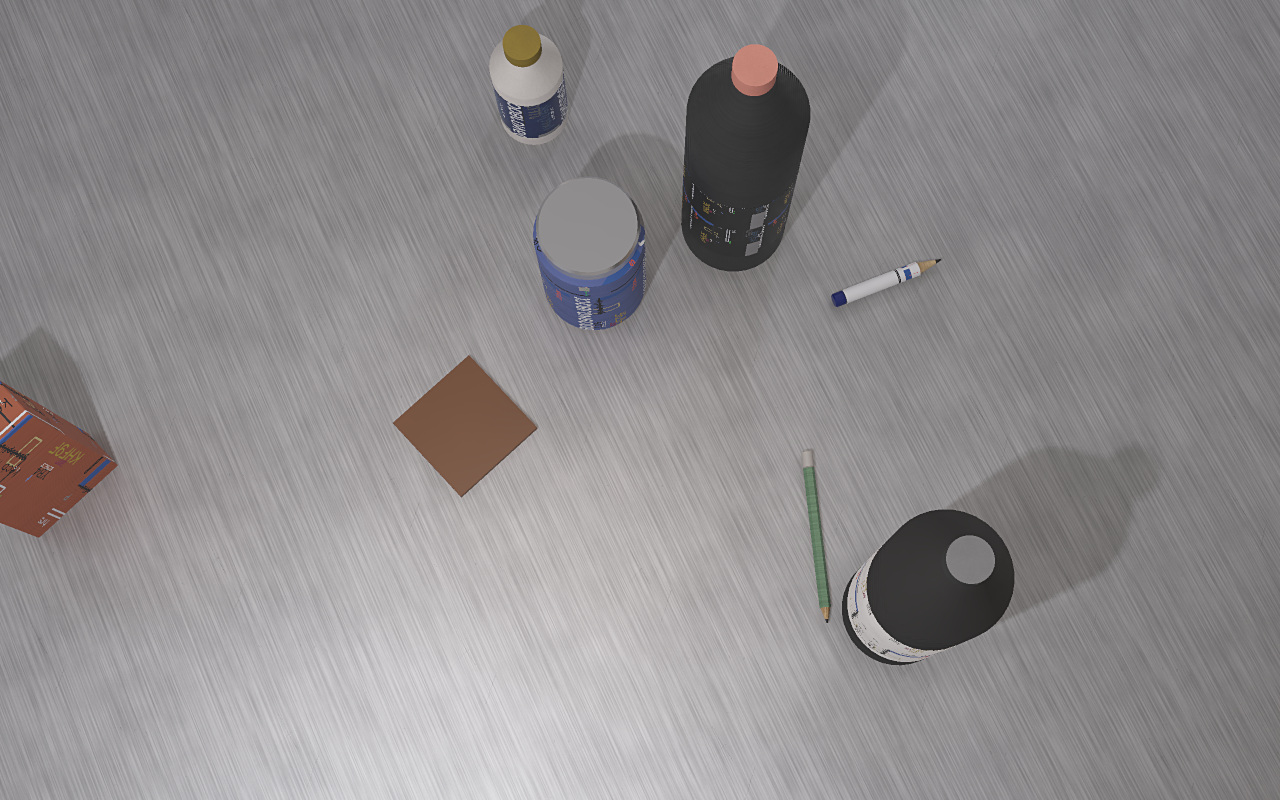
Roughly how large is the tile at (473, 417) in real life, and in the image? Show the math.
Physical size: about 8.3 cm
Endpoints: (427, 459), (502, 392)
Size in pixels = sqrt((502 - 427)^2 + (459 - 392)^2) = 101 px
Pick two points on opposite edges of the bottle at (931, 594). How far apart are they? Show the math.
Physical size: about 8.4 cm
Endpoints: (882, 545), (974, 637)
Size in pixels = sqrt((974 - 882)^2 + (637 - 545)^2) = 130 px
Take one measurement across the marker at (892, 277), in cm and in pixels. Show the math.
Physical size: about 9.9 cm
Endpoints: (832, 301), (940, 259)
Size in pixels = sqrt((940 - 832)^2 + (301 - 259)^2) = 116 px
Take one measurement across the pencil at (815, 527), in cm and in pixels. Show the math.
Physical size: about 13.9 cm
Endpoints: (806, 450), (827, 622)
Size in pixels = sqrt((827 - 806)^2 + (622 - 450)^2) = 173 px
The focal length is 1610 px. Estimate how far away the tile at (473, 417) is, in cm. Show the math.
Depth = focal length * physical size / size in pixels = 1610 * 8.3 / 101 = 132.3 cm
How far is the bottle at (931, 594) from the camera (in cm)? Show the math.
Depth = focal length * physical size / size in pixels = 1610 * 8.4 / 130 = 104.0 cm
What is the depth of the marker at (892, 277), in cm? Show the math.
Depth = focal length * physical size / size in pixels = 1610 * 9.9 / 116 = 137.4 cm
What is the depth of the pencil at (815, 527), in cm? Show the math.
Depth = focal length * physical size / size in pixels = 1610 * 13.9 / 173 = 129.4 cm
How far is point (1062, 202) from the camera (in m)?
1.371
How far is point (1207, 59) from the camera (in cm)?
140.0
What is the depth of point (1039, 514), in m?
1.311
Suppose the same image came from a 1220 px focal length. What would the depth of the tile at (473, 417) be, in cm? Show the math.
Depth = focal length * physical size / size in pixels = 1220 * 8.3 / 101 = 100.3 cm
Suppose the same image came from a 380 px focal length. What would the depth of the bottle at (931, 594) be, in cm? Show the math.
Depth = focal length * physical size / size in pixels = 380 * 8.4 / 130 = 24.6 cm
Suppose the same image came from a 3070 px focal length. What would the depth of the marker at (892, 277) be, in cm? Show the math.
Depth = focal length * physical size / size in pixels = 3070 * 9.9 / 116 = 262.0 cm
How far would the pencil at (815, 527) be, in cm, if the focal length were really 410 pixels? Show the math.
Depth = focal length * physical size / size in pixels = 410 * 13.9 / 173 = 32.9 cm
